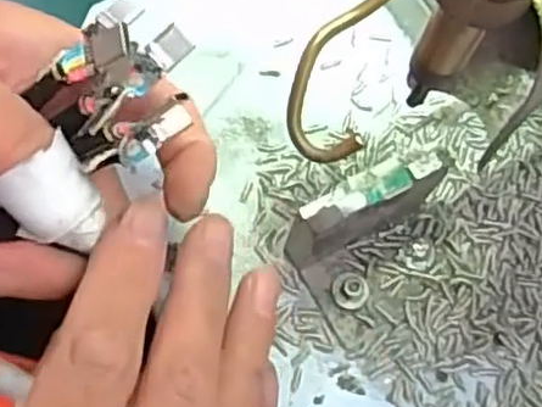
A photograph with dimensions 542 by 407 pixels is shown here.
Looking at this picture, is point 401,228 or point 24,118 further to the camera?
point 401,228

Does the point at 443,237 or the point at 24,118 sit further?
the point at 443,237

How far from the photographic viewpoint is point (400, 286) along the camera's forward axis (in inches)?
10.08

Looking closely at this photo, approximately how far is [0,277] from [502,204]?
17.1cm

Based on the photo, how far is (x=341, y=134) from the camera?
27.8 cm

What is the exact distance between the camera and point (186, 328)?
0.178 metres

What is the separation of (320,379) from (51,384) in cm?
10.7

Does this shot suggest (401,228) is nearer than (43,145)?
No

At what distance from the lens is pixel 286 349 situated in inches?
9.74

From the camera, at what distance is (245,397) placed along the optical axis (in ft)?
0.624

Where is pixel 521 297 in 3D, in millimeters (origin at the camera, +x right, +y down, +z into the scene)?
(86, 32, 259)

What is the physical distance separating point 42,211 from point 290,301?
0.322 feet

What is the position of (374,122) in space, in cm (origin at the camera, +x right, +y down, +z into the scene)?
(3.8, -3.0, 28.2)

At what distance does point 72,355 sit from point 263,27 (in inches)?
6.50

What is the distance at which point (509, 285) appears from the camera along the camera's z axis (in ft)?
0.854

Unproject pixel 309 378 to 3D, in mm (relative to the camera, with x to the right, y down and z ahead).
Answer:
(13, 56, 245)

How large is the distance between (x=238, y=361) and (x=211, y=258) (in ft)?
0.088

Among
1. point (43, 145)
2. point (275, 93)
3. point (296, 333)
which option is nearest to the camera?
point (43, 145)

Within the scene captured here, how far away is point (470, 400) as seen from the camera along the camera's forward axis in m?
0.247

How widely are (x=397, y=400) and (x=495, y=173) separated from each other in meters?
0.089

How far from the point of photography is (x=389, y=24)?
296 millimetres

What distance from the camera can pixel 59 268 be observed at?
0.614ft

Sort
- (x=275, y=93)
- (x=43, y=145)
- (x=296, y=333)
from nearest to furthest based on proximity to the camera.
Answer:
(x=43, y=145) → (x=296, y=333) → (x=275, y=93)
